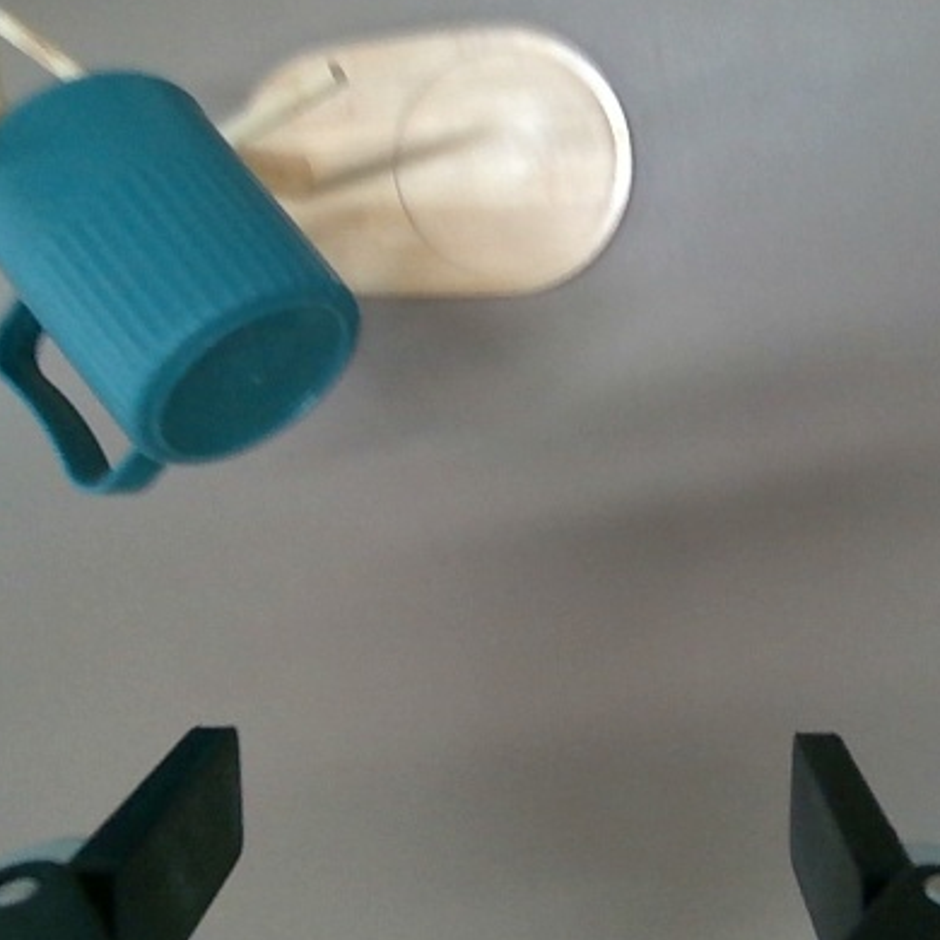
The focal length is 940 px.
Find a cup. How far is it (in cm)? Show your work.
Pixel: (145, 254)
Opposite edges: (19, 105), (251, 445)
Span in pixels = √((251 - 19)² + (445 - 105)²) = 412 px
Real span ≈ 11.7 cm
Distance = focal length × real span / span in pixels = 940 × 11.7 / 412 = 26.7 cm
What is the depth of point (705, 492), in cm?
52.3
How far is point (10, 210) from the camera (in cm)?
25.8
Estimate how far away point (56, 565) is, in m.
0.580
